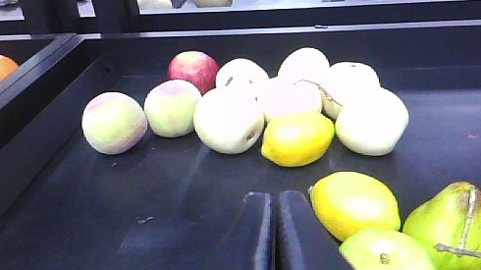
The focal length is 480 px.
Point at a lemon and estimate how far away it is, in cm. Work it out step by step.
Location: (295, 139)
Opposite edges: (263, 138), (332, 138)
Size in the image = 332 − 263 = 69 px
Actual size ≈ 8.1 cm
Distance = focal length × actual size / size in the image = 480 × 8.1 / 69 = 56.3 cm
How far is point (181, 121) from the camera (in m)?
0.64
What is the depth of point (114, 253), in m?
0.48
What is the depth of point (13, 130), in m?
0.62
